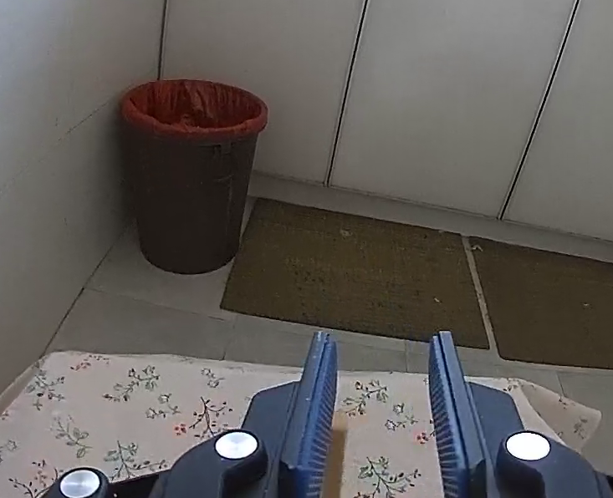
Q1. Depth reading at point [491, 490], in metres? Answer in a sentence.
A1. Point [491, 490] lies at roughly 0.072 m from the camera.

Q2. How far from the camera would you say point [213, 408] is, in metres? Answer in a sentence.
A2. In camera coordinates, point [213, 408] has a depth of 0.416 m.

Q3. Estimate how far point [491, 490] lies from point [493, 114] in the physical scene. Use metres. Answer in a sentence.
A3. A string stretched from point [493, 114] to point [491, 490] would measure 1.018 m.

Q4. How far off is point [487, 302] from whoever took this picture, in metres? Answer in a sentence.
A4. Point [487, 302] lies at roughly 1.001 m from the camera.

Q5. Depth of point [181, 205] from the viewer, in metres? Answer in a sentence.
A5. From the lens, point [181, 205] is about 0.862 m away.

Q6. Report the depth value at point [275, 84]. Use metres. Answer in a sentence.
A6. The z-distance from the camera to point [275, 84] is 1.003 m.

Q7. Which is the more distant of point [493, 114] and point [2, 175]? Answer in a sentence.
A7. Ranking point [493, 114] and point [2, 175] by depth, the farther comes out as point [493, 114].

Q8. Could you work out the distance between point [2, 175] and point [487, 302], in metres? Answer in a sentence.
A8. Taking depth into account, point [2, 175] and point [487, 302] are 0.891 m apart.

